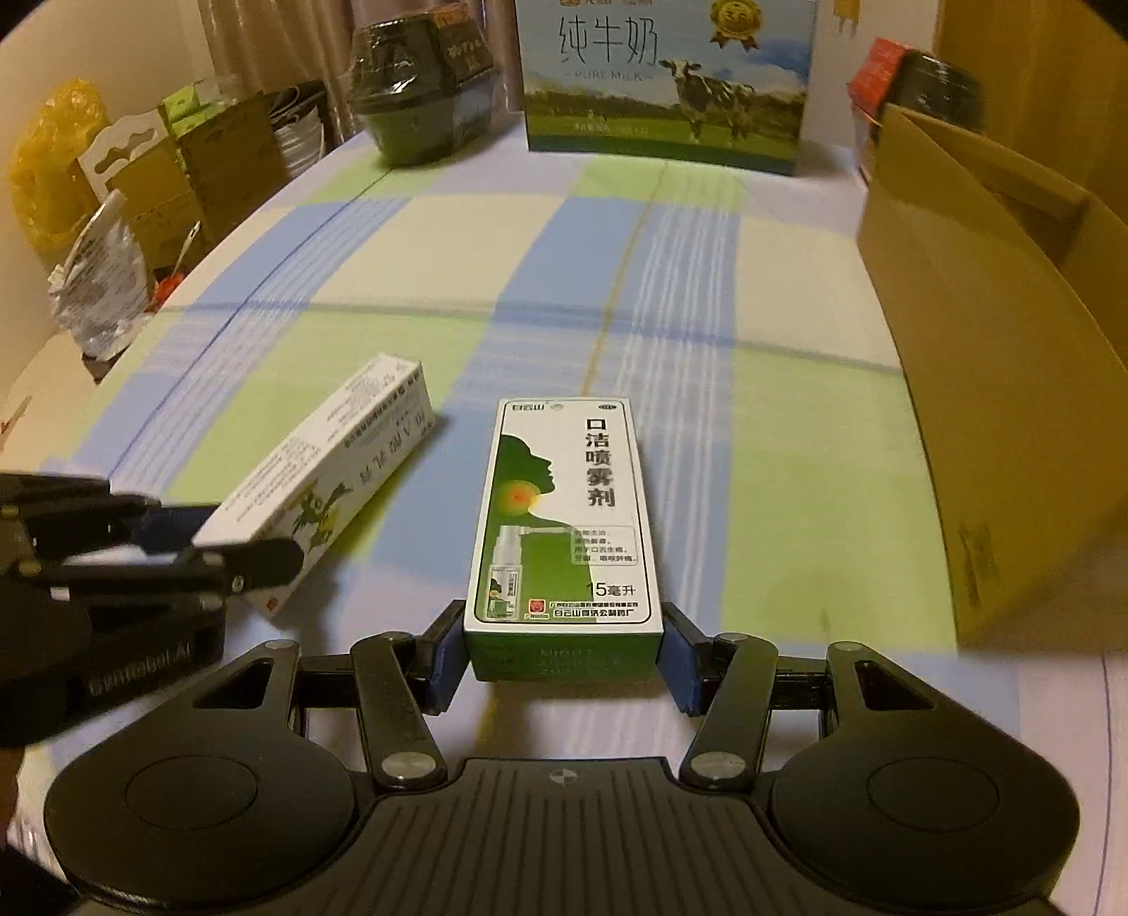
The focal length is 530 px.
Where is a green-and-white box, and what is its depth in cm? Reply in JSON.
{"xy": [562, 599], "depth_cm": 13.2}
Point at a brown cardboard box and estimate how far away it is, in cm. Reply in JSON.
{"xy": [992, 332], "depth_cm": 16.1}
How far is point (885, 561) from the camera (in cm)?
20.0
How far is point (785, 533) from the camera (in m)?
0.213
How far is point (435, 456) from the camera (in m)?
0.248
